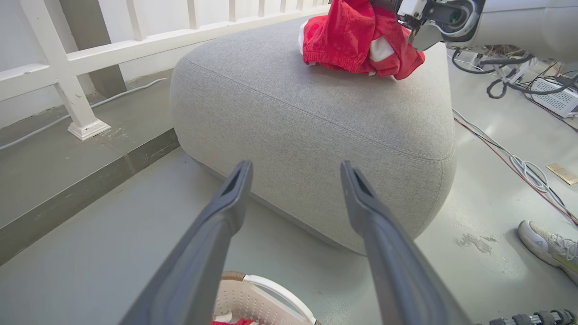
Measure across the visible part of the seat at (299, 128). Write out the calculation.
Real size ≈ 49.9 cm
Endpoints: (170, 102), (455, 161)
Size in the image = √((455 − 170)² + (161 − 102)²) = 291 px
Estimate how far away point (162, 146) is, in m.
0.599
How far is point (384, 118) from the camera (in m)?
0.314
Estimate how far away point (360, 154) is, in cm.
30.5
